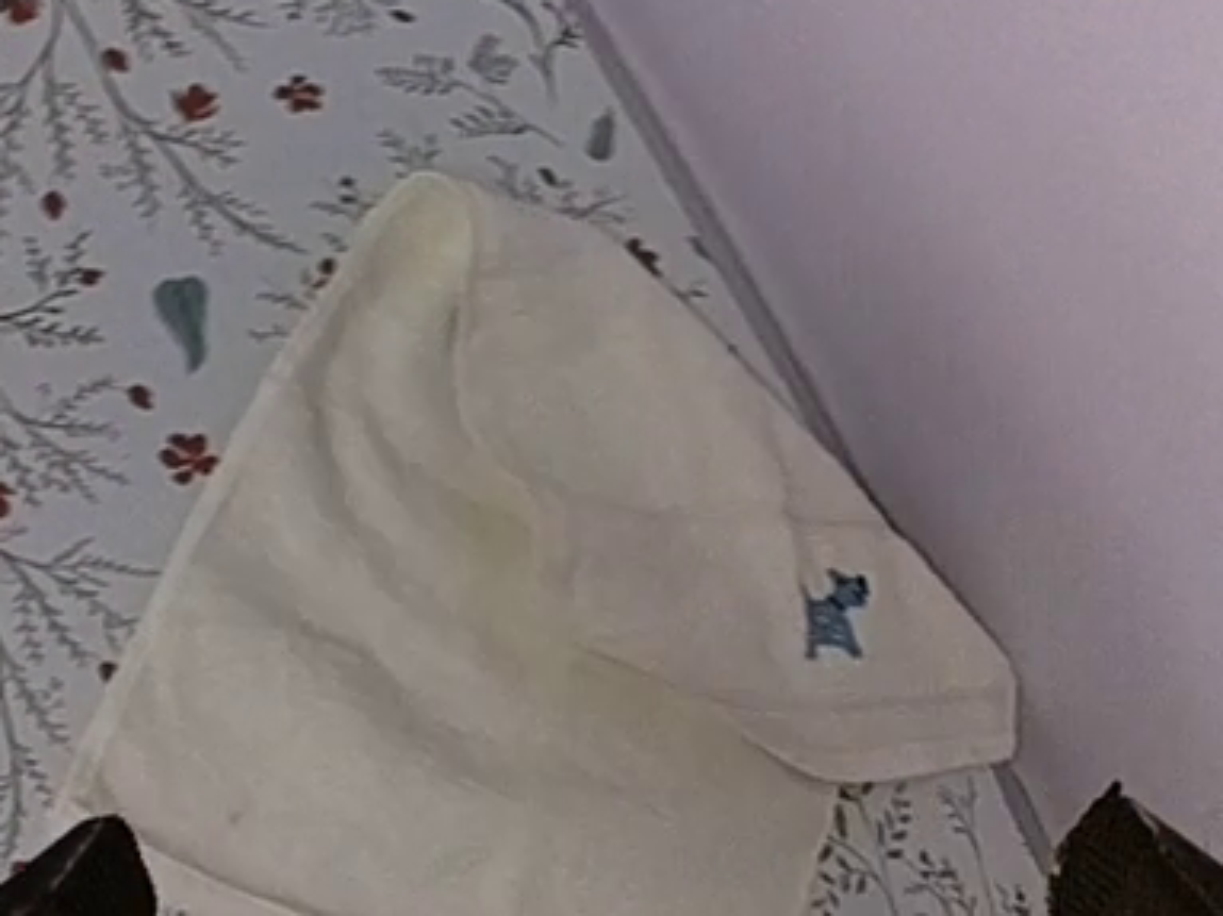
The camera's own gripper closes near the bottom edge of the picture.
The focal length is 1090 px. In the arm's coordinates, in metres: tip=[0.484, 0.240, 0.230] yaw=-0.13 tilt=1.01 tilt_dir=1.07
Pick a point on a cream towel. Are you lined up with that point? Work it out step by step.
Cream towel: at (528, 636)
Where the gripper would land, going straight down: (206, 842)
Error right in the picture ≈ 0.099 m
Error up in the picture ≈ 0.070 m
Picture right, in the arm's axes = (cos(yaw), sin(yaw)) = (cos(-0.13), sin(-0.13)) = (0.992, -0.130)
Picture up, in the arm's axes = (-sin(yaw), cos(yaw)) = (0.130, 0.992)
Move = error right × picture right + error up × picture up = 0.099 × (0.992, -0.130) + 0.070 × (0.130, 0.992) = (0.107, 0.057) m
Target = tip + move = (0.484, 0.240) + (0.107, 0.057) = (0.591, 0.297) m
Length of the move = √(0.107² + 0.057²) = 0.121 m
Lined up (within 0.02 m)? 0.121 ≥ 0.02, so no
